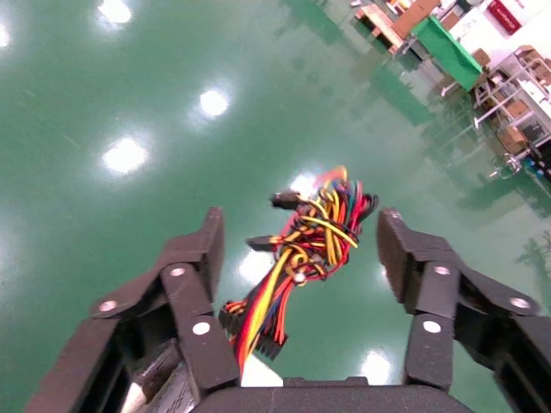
1. which one is more distant point column 183, row 133 or point column 465, row 243
Tell me briefly.
Point column 465, row 243 is the farther one.
2. If I'm looking through this camera, how far away is point column 119, row 176? Tell me briefly.
1.57 metres from the camera.
3. Point column 488, row 242 and point column 177, row 182: which is further from the camera? Tell me briefly.
Point column 488, row 242 is further.
4. Please verify whether the lens is less than 6 metres from point column 284, row 157.
Yes
